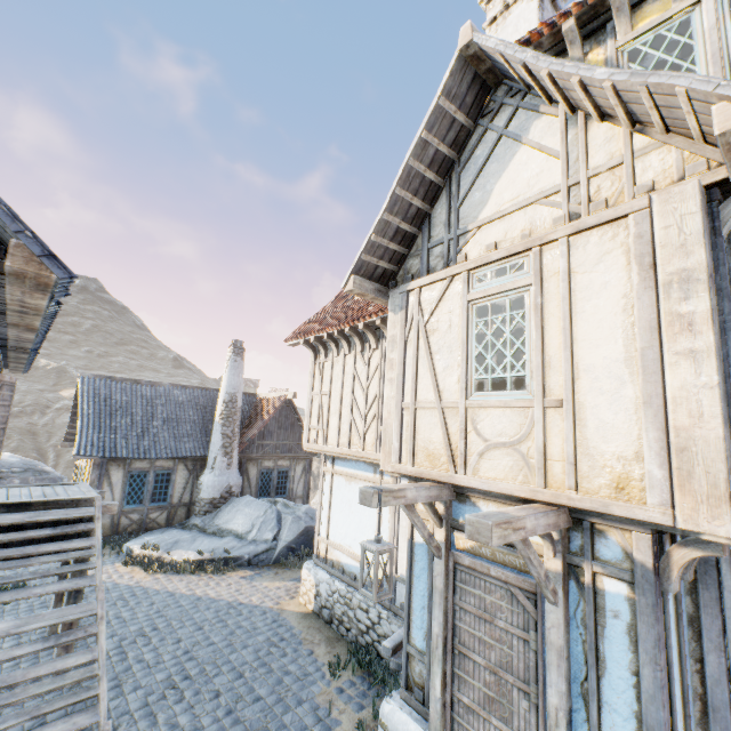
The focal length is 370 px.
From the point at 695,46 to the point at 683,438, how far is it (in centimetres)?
419

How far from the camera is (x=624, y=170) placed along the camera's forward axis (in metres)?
3.93

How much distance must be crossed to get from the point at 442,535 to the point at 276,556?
9455 mm

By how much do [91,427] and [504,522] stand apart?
15370mm

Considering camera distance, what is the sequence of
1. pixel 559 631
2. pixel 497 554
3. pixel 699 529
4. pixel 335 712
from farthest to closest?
pixel 335 712
pixel 497 554
pixel 559 631
pixel 699 529

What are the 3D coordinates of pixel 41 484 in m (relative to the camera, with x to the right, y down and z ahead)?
(-6.70, 2.47, 7.57)

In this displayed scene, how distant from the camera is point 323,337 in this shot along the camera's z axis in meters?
9.70

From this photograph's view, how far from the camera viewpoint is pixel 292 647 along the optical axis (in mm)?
7719

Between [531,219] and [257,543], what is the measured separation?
499 inches

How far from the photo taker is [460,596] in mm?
4570

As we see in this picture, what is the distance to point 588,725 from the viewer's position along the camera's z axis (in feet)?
11.2

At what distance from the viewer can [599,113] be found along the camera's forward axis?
4074 millimetres

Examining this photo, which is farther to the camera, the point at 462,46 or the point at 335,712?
the point at 335,712

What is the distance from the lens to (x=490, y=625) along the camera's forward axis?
13.9 ft

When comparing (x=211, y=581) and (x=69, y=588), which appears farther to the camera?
(x=211, y=581)

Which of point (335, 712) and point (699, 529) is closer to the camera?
point (699, 529)

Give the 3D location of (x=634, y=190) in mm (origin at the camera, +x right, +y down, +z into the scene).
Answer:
(2778, -1811, 3775)

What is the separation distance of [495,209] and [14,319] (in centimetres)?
691

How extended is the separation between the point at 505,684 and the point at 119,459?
14.5m

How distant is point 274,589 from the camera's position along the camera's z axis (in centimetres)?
1029

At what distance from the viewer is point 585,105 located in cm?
419

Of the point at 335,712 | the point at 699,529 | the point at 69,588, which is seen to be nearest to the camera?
the point at 699,529

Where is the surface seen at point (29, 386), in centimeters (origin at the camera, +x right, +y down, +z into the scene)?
(-4722, 297, 5131)
